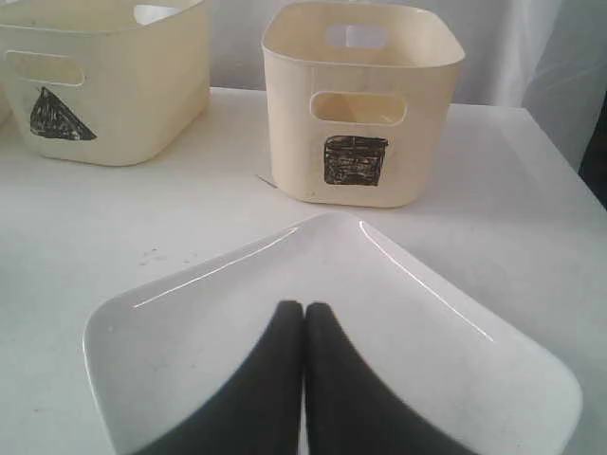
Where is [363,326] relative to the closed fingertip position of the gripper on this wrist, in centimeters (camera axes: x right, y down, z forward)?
(4.5, 5.4, 21.8)

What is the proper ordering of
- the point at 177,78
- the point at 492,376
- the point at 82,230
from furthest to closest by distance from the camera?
the point at 177,78 > the point at 82,230 > the point at 492,376

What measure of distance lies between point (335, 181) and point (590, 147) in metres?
0.590

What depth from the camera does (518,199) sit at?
0.484 m

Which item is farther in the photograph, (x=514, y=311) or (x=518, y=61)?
(x=518, y=61)

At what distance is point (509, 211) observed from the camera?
1.528 feet

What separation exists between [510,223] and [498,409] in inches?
8.25

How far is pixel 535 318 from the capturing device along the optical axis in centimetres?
34.9

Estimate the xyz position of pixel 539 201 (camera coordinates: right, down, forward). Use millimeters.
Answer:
(243, -6, 483)

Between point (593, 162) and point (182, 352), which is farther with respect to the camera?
point (593, 162)

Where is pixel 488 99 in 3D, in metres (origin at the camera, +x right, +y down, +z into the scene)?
(0.305, -0.177, 0.770)

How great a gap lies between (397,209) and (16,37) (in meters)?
0.382

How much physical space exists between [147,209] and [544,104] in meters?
0.632

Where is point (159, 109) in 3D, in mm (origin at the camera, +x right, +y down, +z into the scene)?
(-155, -106, 512)

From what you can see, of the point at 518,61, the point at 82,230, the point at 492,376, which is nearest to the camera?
the point at 492,376

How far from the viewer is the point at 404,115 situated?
386 mm

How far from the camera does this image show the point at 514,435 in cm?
27.4

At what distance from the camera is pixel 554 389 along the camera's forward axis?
29.6 centimetres

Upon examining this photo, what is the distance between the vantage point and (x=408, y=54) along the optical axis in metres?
0.538

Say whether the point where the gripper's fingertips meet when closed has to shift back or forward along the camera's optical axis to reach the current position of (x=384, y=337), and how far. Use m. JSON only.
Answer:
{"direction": "forward", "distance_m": 0.210}

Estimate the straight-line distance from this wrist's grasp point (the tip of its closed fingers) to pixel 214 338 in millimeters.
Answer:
223

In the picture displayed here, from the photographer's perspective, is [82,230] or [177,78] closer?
[82,230]

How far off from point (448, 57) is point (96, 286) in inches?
13.92

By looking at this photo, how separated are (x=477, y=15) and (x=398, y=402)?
74.6cm

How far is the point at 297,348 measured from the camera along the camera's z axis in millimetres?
91

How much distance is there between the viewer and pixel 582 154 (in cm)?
80.8

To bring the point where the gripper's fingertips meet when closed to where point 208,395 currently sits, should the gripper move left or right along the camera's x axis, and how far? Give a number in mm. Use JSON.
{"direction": "left", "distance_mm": 58}
